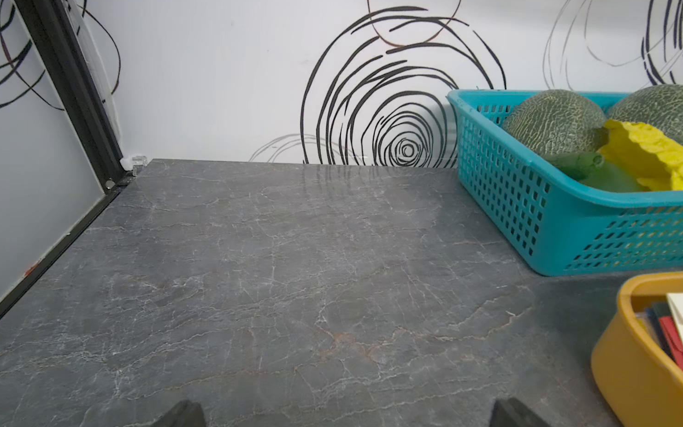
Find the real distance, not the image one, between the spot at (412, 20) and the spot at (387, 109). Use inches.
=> 4.0 inches
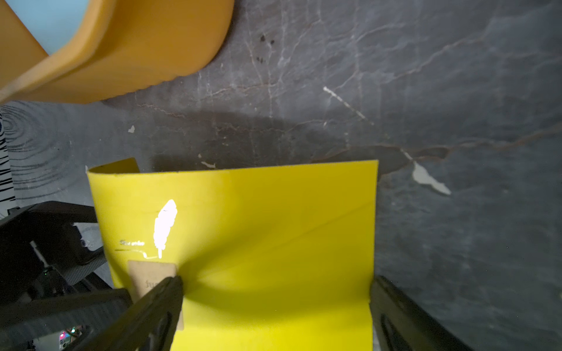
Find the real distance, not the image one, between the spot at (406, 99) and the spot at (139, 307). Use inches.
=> 5.1 inches
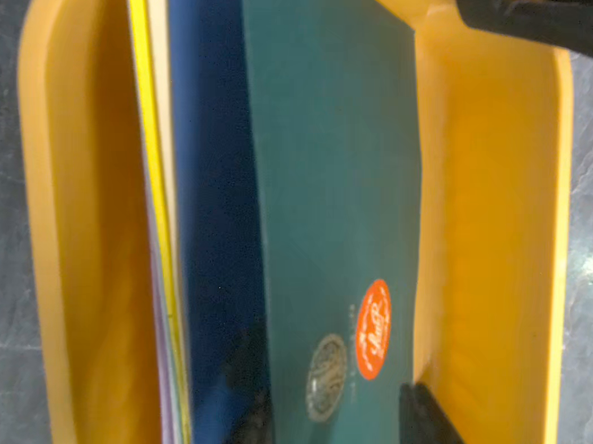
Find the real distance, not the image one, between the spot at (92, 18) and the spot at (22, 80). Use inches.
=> 0.8 inches
